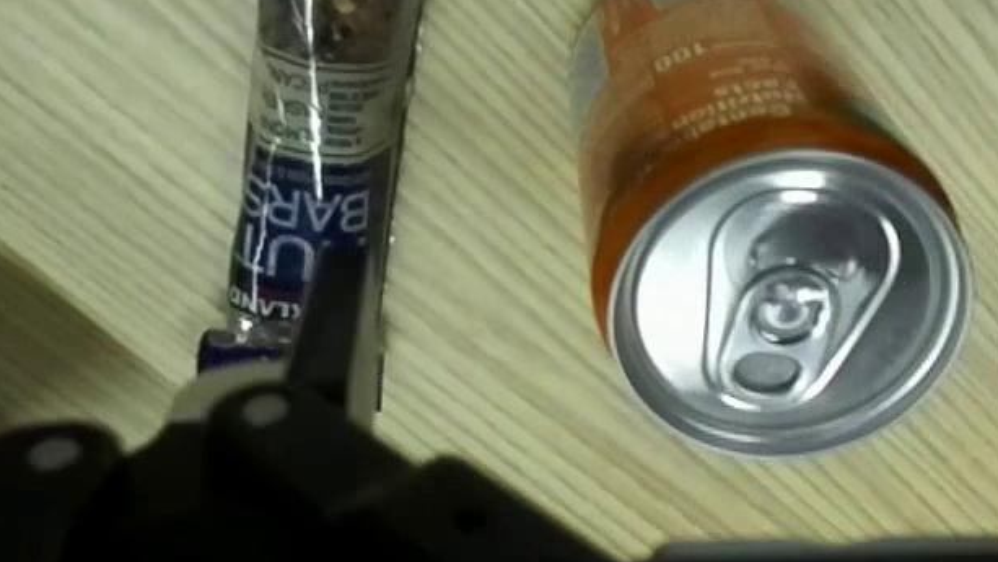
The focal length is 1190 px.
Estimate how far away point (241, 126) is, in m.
0.28
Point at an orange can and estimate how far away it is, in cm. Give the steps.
Location: (782, 284)
Edges: (600, 326), (864, 109)
Span in pixels = √((864 − 600)² + (326 − 109)²) = 342 px
Actual span ≈ 5.1 cm
Distance from the camera = focal length × actual span ÷ span in pixels = 1190 × 5.1 ÷ 342 = 17.7 cm
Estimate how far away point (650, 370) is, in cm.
18.3
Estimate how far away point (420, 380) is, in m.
0.31
